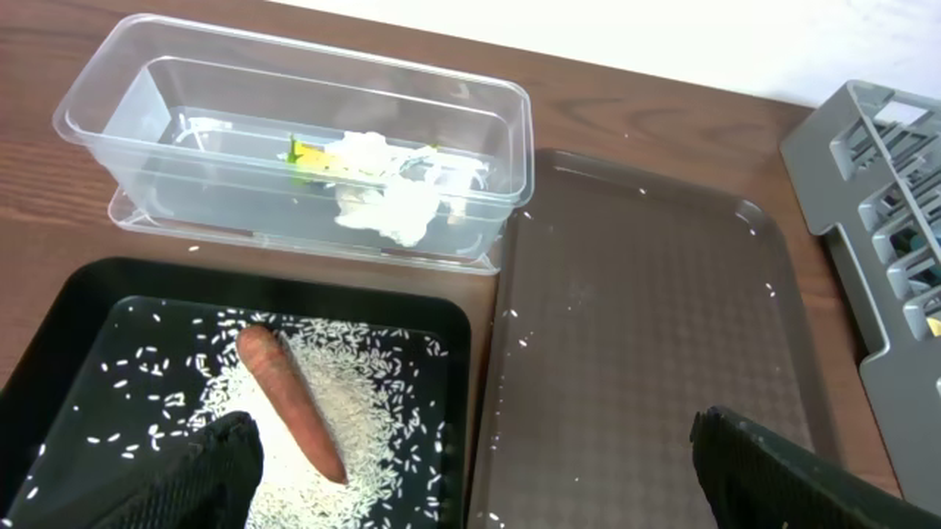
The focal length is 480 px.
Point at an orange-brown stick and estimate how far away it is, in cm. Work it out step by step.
Pixel: (291, 400)
Edge pixels: (247, 328), (346, 477)
Size in the image = sqrt((346 - 247)^2 + (477 - 328)^2) = 179 px
Real size: about 12.1 cm
Distance from the camera = focal length * real size / size in the image = 480 * 12.1 / 179 = 32.4 cm
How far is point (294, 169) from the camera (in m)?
0.324
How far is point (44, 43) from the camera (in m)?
0.470
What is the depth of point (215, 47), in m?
0.386
